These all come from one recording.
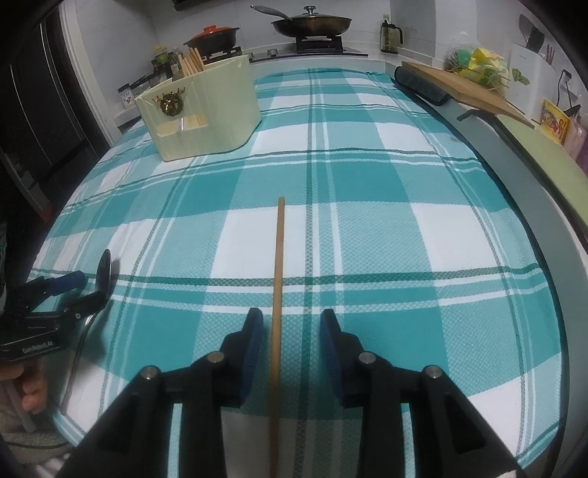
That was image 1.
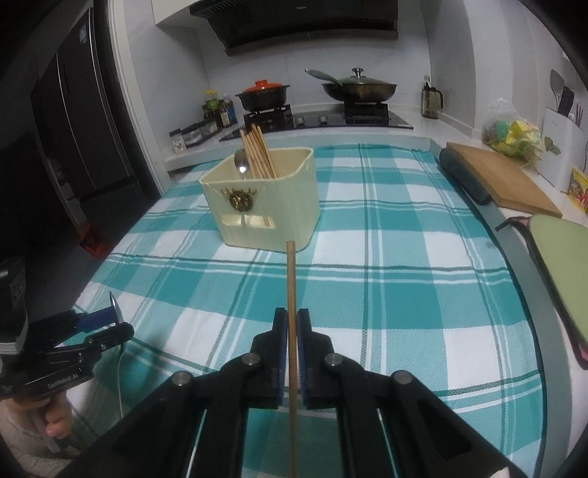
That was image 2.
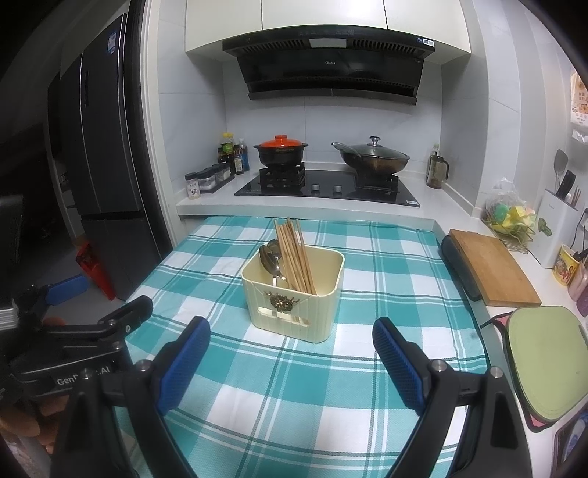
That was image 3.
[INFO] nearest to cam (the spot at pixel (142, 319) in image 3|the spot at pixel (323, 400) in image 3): The spot at pixel (142, 319) in image 3.
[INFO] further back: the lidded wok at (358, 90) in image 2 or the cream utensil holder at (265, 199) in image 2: The lidded wok.
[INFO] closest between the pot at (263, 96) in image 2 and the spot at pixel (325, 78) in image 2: The spot at pixel (325, 78) in image 2.
